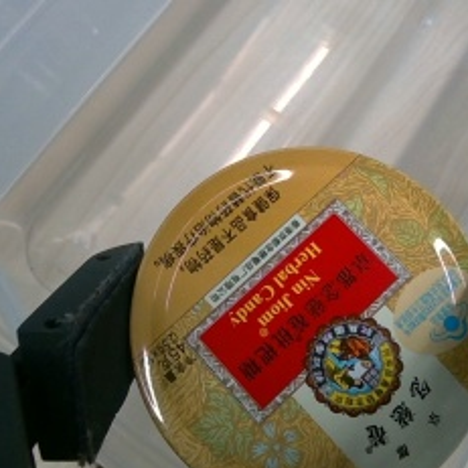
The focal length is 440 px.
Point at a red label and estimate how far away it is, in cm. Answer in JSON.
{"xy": [327, 282], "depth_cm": 8.0}
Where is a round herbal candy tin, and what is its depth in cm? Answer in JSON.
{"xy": [310, 313], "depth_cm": 7.9}
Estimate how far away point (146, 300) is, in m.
0.080
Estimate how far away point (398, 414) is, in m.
0.077
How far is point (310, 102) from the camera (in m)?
0.235
